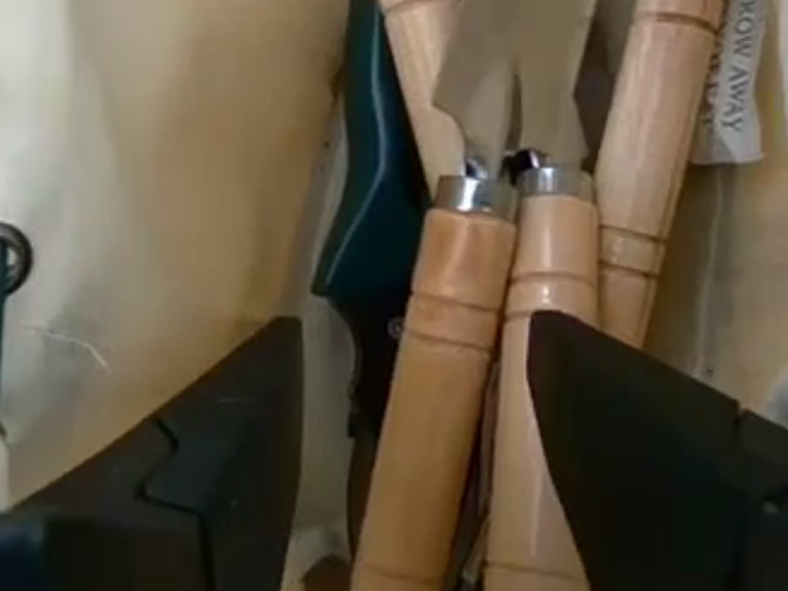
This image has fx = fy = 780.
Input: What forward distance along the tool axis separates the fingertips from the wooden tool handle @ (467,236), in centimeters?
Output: 1.6
